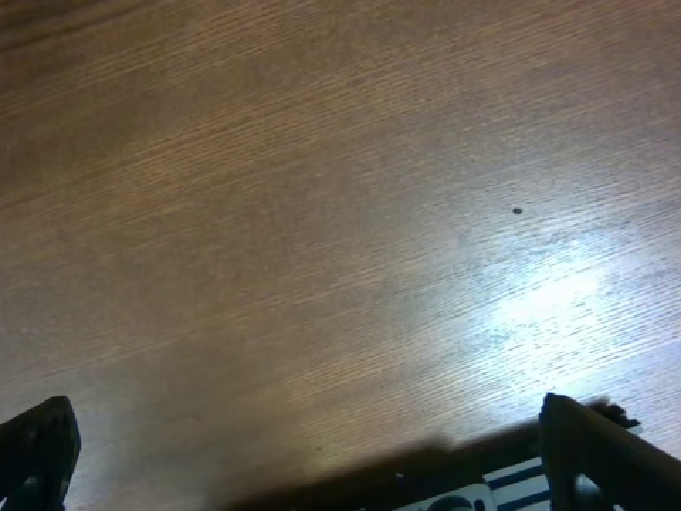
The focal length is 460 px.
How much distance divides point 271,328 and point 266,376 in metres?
0.032

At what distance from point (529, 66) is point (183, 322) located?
9.64 inches

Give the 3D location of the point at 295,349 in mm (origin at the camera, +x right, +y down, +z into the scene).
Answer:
(-28, 58, 281)

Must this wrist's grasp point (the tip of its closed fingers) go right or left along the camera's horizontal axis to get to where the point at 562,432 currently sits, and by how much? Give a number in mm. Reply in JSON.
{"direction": "right", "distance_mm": 51}

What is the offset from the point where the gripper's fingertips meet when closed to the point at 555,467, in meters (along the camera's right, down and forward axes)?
(0.051, 0.007, -0.001)

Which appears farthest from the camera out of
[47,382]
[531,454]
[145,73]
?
[531,454]

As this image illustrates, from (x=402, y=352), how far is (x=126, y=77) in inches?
8.82

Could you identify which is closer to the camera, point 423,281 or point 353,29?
point 353,29

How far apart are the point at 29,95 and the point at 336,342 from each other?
0.222 metres

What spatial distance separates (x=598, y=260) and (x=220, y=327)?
0.231m

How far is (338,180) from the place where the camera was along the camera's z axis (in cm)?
26.2

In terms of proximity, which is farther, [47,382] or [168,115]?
[47,382]

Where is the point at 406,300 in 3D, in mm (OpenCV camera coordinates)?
(39, 27, 282)

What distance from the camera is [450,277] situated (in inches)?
11.12

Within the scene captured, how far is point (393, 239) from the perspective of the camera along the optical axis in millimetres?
273

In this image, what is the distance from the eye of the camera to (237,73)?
0.244 metres

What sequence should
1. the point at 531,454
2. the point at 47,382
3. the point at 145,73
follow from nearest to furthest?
the point at 145,73
the point at 47,382
the point at 531,454

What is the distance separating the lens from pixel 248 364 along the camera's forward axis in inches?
10.99

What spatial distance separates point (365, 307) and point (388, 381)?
5.1 centimetres

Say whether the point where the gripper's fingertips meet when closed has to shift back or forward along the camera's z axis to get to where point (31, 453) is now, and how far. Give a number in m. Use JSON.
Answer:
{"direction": "back", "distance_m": 0.019}

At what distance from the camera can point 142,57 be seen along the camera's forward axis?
23.6cm

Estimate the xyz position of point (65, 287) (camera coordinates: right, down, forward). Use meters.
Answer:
(-0.162, 0.019, 0.256)

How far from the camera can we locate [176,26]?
235 mm

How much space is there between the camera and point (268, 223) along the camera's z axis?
0.263 m

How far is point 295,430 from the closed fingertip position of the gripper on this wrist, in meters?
0.213

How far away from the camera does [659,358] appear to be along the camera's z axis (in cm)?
31.0

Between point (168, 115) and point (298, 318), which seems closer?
point (168, 115)
